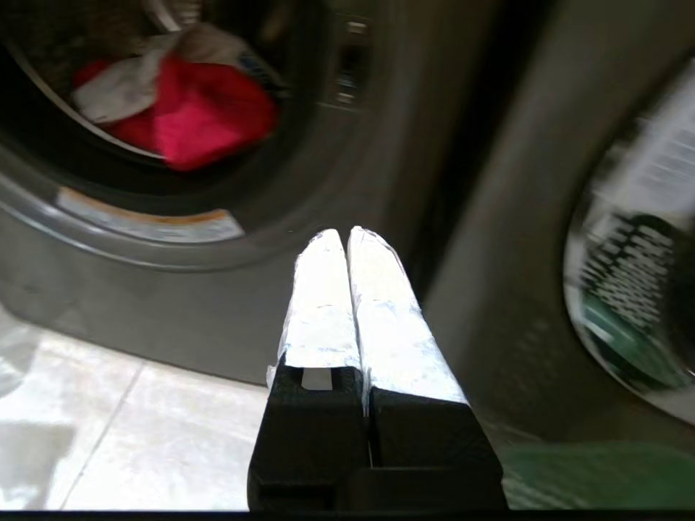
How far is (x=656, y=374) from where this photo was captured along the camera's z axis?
48.1 centimetres

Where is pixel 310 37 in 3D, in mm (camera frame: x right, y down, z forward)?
(-32, -184, 385)

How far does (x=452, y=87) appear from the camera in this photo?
0.37m

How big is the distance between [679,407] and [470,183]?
0.33 metres

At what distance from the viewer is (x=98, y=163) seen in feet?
1.87

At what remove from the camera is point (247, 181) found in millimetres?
490

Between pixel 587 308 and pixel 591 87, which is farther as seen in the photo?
pixel 587 308

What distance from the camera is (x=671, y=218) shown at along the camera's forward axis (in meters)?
0.35

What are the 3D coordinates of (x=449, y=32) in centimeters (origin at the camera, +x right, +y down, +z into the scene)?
(6.9, -15.8, 33.1)

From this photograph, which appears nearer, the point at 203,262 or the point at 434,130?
the point at 434,130

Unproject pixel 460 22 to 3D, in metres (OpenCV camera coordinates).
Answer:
(0.077, -0.164, 0.329)

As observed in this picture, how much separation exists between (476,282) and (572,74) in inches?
8.60

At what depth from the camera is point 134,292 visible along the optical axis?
0.64 m

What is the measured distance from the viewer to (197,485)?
690 mm

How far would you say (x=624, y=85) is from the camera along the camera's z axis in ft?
1.01

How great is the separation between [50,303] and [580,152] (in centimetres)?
76.0

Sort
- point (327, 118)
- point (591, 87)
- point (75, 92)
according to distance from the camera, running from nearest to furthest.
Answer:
point (591, 87)
point (327, 118)
point (75, 92)

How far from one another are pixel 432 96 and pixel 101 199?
41.3 cm

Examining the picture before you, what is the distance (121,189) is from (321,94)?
284 millimetres

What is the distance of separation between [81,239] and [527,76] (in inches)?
21.13

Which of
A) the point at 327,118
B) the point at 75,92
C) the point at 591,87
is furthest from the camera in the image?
the point at 75,92

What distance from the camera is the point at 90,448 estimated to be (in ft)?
2.29

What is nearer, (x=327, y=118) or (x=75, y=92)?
(x=327, y=118)
